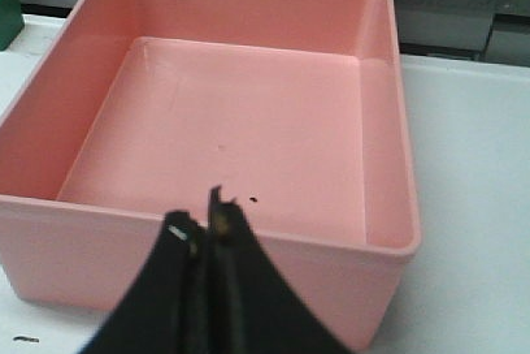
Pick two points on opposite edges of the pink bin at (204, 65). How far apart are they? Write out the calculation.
True span: about 23.6 cm
Edges: (15, 100), (411, 159)
Apparent span = sqrt((411 - 15)^2 + (159 - 100)^2) = 400 px
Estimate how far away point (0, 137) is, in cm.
37.6
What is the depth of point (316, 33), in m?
0.588
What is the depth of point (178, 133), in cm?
51.3
